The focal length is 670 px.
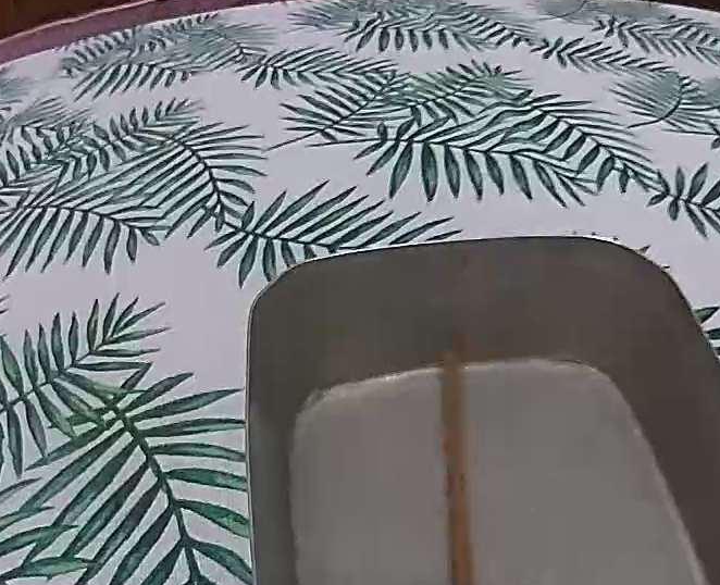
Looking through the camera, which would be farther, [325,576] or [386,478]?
[386,478]

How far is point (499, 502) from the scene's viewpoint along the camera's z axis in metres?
0.188

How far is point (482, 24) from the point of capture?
52.0cm

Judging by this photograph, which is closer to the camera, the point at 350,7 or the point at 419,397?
the point at 419,397

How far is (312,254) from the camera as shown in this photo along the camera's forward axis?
289 mm

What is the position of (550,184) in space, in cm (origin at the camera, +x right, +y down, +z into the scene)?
(9.2, -5.6, 32.1)

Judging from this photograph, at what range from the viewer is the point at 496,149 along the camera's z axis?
13.80 inches

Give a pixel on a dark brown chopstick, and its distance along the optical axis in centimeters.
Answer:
[455,469], 19.8 centimeters

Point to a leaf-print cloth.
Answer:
(52,360)

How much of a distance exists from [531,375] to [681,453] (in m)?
0.061

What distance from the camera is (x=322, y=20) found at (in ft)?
1.775

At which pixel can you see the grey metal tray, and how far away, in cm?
[716,490], 16.0 cm

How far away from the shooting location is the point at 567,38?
495 mm

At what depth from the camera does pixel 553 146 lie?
1.168ft

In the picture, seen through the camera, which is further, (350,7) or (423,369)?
(350,7)

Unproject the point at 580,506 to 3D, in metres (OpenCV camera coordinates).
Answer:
(0.066, 0.063, 0.185)

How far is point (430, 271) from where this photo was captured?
203 mm

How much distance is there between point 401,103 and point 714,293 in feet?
0.720

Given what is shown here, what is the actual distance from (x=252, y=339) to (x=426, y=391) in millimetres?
72

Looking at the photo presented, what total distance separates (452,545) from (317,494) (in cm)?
4.5
